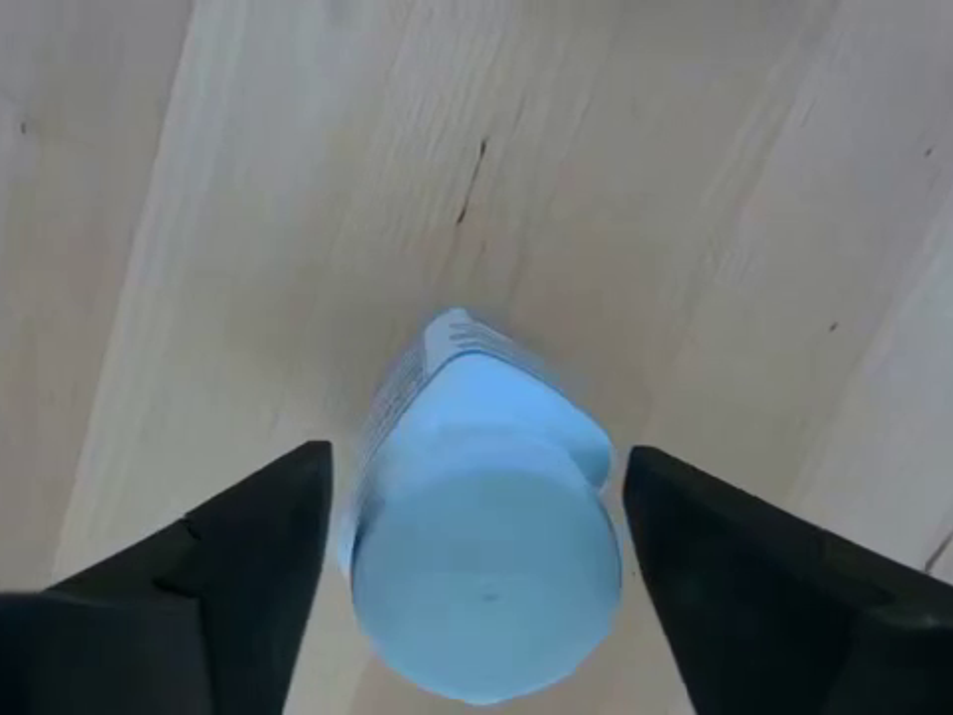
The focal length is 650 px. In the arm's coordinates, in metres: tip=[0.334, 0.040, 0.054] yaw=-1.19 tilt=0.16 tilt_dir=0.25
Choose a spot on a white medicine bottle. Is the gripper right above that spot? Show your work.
White medicine bottle: pixel (489, 567)
Going straight down, the gripper lands at: (482, 475)
Error right in the picture ≈ -0.001 m
Error up in the picture ≈ -0.005 m
Picture right, in the arm's axes = (cos(yaw), sin(yaw)) = (cos(-1.19), sin(-1.19)) = (0.372, -0.928)
Picture up, in the arm's axes = (-sin(yaw), cos(yaw)) = (0.928, 0.372)
Move = error right · picture right + error up · picture up = -0.001 · (0.372, -0.928) + (-0.005) · (0.928, 0.372) = (-0.005, -0.001) m
Target = tip + move = (0.334, 0.040) + (-0.005, -0.001) = (0.329, 0.039) m
Length of the move = √((-0.005)² + (-0.001)²) = 0.005 m
Lined up (within 0.02 m)? 0.005 < 0.02, so yes
